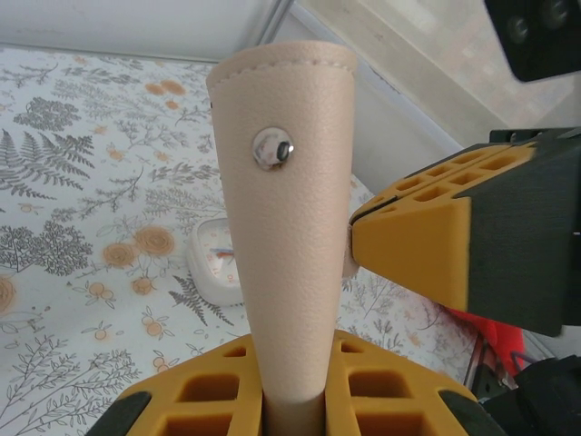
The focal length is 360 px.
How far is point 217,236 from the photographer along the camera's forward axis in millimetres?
383

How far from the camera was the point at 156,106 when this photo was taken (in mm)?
535

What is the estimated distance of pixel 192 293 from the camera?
358 mm

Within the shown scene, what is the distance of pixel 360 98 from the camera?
0.801 m

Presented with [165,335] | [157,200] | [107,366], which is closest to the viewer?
[107,366]

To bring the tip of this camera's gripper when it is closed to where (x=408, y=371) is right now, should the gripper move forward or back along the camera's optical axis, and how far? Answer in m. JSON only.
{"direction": "back", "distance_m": 0.025}

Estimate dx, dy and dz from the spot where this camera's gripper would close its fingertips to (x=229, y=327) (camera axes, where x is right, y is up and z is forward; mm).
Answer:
(-59, -74, 262)

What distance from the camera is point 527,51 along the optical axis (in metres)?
0.134

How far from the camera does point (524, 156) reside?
0.111 m

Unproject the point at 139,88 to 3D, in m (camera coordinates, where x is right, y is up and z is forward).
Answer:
(-0.225, 0.198, 0.542)

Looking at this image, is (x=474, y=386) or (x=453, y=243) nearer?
(x=453, y=243)

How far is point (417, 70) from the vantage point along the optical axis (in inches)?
28.11

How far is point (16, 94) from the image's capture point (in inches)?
16.11

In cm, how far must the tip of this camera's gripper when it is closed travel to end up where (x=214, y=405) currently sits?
3.7

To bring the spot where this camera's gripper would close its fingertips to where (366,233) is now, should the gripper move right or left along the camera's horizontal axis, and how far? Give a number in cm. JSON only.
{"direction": "right", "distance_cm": 2.5}

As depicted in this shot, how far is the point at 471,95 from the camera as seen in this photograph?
0.669 meters

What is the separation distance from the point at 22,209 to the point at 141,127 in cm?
20.3

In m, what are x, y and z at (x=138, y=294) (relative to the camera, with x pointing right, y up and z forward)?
(-0.137, -0.071, 0.328)

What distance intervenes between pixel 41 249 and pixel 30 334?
0.256 ft

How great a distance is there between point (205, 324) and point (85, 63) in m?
0.427

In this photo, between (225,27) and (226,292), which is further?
(225,27)

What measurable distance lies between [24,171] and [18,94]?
124 mm

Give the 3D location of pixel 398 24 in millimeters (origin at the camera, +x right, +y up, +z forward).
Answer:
(223, 388, 708)

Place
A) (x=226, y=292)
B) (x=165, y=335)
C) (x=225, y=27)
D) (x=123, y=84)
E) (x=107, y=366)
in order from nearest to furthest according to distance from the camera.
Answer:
(x=107, y=366) < (x=165, y=335) < (x=226, y=292) < (x=123, y=84) < (x=225, y=27)

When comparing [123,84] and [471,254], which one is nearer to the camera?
[471,254]

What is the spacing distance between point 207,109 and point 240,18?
30.4 centimetres

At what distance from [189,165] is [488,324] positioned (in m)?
0.498
